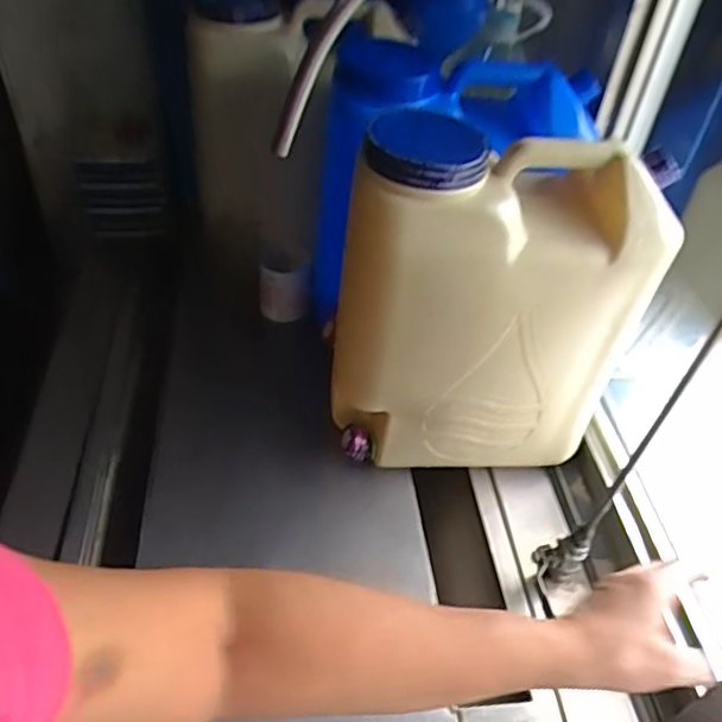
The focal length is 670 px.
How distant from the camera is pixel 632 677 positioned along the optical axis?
15.68 inches

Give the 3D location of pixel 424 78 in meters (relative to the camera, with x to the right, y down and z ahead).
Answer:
(0.072, -0.322, 0.762)

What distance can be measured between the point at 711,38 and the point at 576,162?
13.23 inches

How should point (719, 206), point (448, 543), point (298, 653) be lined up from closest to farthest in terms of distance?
point (298, 653) < point (719, 206) < point (448, 543)

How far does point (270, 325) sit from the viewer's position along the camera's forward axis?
1.32 m

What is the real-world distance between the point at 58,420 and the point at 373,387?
3.412 feet

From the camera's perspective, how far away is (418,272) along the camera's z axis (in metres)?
0.62

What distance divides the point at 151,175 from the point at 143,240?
151mm

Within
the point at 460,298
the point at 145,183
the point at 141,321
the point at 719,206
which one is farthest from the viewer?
the point at 141,321

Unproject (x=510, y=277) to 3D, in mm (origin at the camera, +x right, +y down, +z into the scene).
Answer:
(138, -78, 620)

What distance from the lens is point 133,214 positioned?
45.67 inches

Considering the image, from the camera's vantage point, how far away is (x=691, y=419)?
42.73 inches

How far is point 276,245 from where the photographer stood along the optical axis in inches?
44.50

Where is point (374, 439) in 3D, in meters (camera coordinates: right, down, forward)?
(0.017, 0.099, 0.842)

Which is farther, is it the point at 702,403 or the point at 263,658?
the point at 702,403

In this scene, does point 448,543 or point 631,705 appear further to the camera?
point 448,543

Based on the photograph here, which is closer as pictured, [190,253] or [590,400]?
[590,400]

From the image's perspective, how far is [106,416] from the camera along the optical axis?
150.4cm

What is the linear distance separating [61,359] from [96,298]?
0.20 meters

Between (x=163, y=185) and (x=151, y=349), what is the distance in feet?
1.41

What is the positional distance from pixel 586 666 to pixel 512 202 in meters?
0.42

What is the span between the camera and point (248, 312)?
130.7cm

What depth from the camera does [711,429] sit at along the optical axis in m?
1.15
